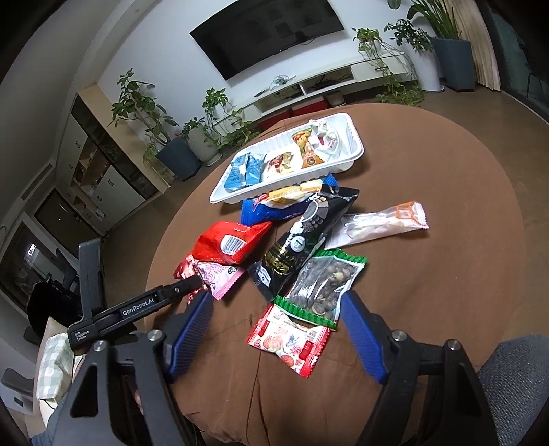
<question>Which of the surface at [248, 229] and the surface at [186, 93] is at the front, depth-wise?</question>
<answer>The surface at [248, 229].</answer>
<question>Compare the depth of the surface at [212, 137] and the surface at [332, 274]; which is closer to the camera?</question>
<answer>The surface at [332, 274].</answer>
<question>How long would a straight line from the surface at [329, 370] to the surface at [186, 93] be?</question>
<answer>247.8 cm.</answer>
